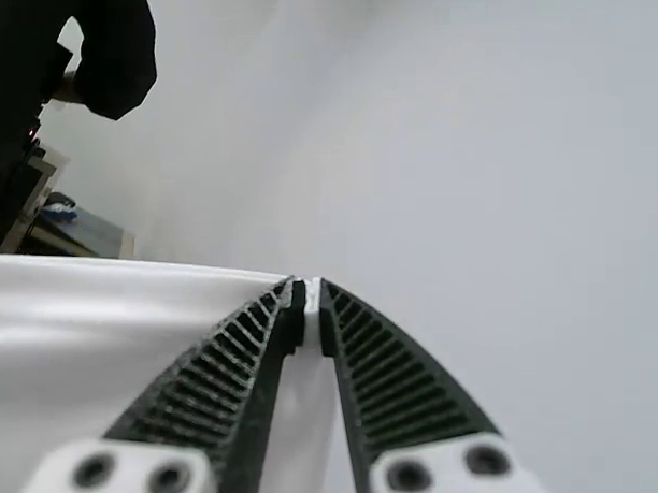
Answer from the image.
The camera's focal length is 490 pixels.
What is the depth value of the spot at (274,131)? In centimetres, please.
135.9
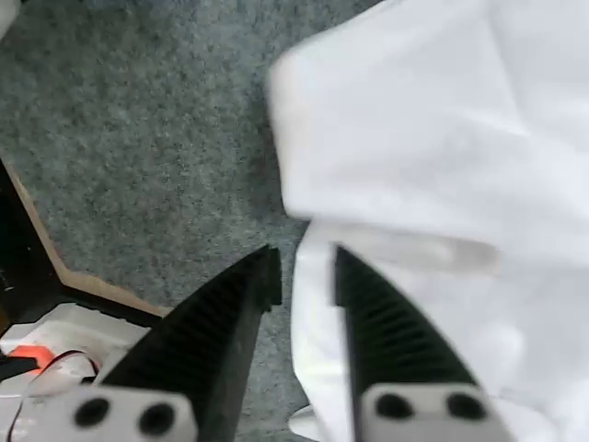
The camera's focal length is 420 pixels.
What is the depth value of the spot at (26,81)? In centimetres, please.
18.2
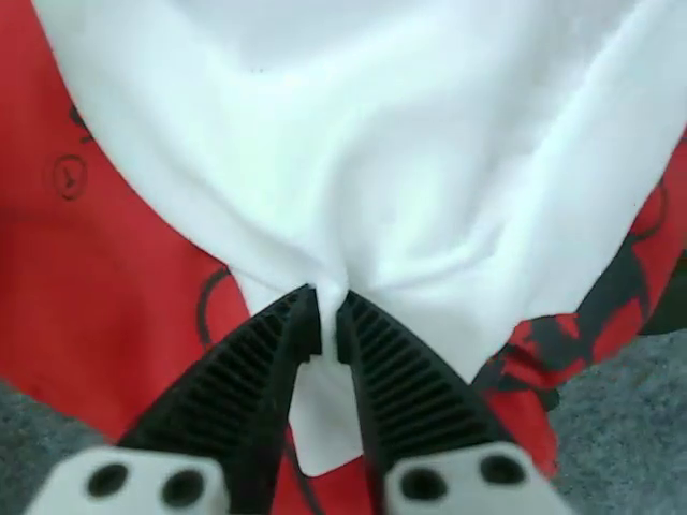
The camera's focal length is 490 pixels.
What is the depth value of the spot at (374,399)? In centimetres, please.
9.5
